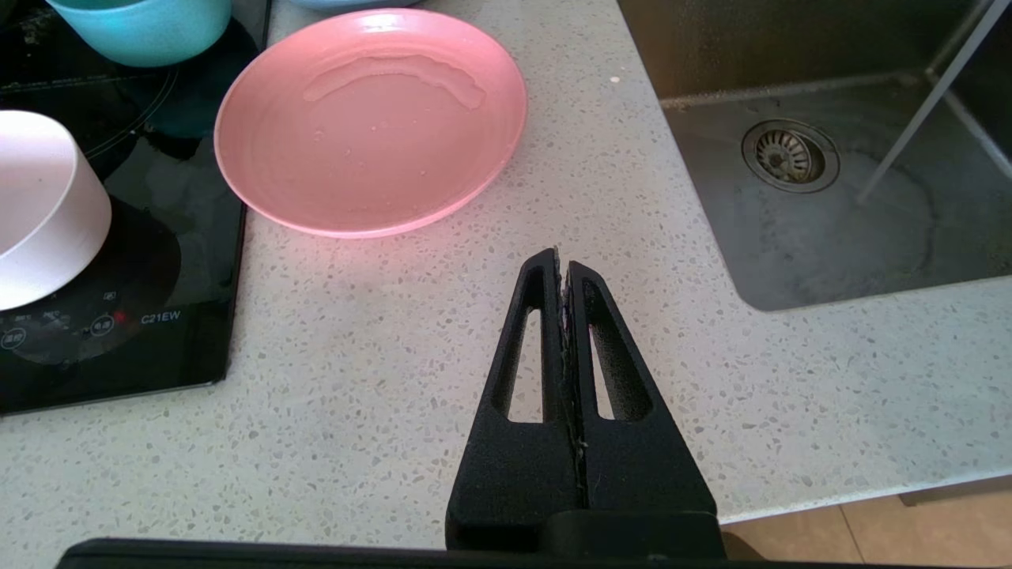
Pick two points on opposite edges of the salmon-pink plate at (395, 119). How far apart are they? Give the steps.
True size ≈ 19.9 cm
Opposite edges: (215, 152), (526, 96)
Size in the image = √((526 − 215)² + (152 − 96)²) = 316 px
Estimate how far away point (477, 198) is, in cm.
32.3
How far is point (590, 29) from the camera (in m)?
0.40
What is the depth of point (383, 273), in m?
0.30
